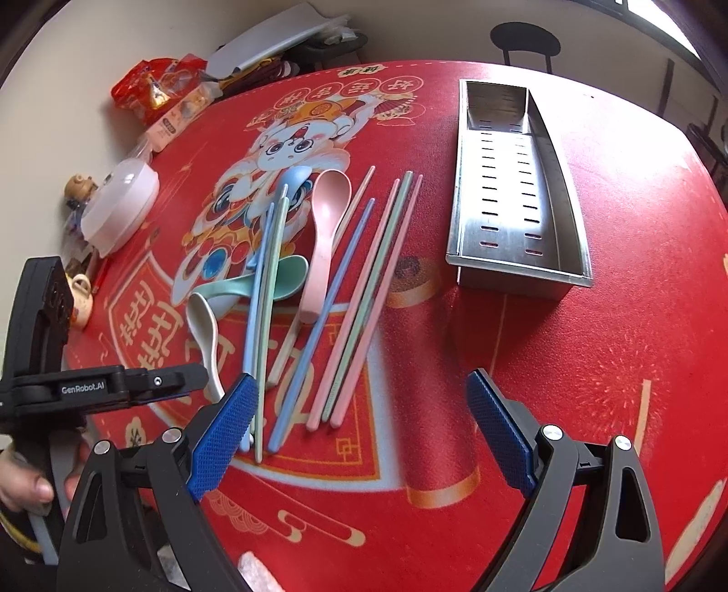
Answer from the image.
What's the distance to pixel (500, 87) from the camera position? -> 23.7 centimetres.
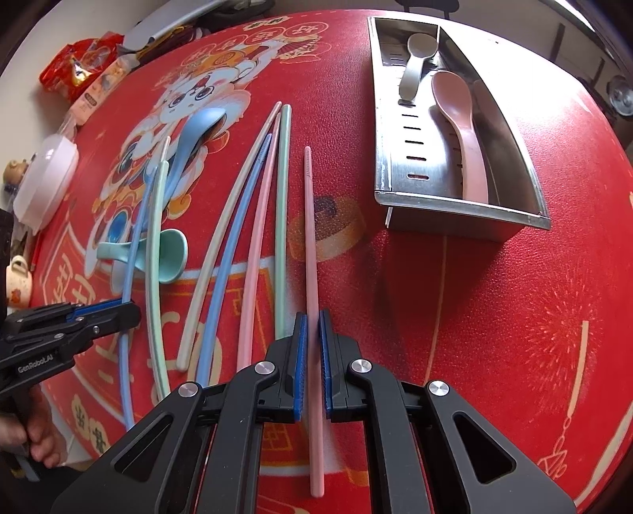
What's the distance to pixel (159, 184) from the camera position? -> 15.2 centimetres.
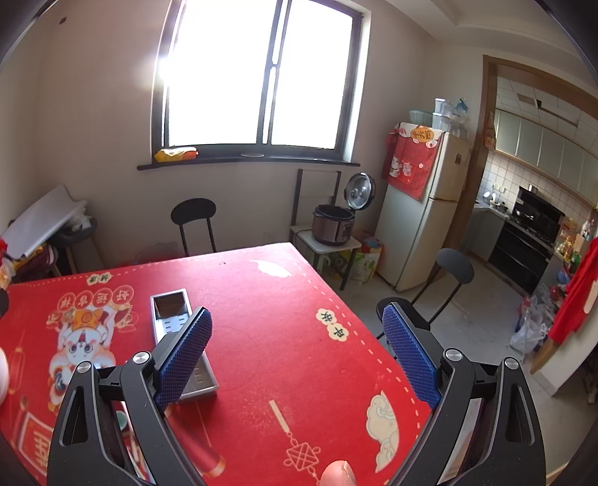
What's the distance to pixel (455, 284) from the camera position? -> 203.5 centimetres.
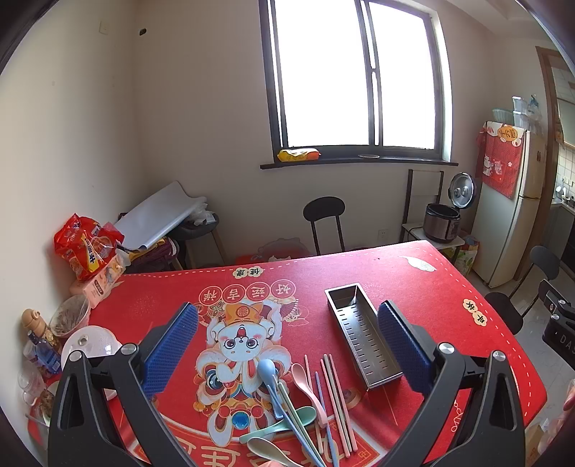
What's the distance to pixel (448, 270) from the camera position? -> 60.3 centimetres.
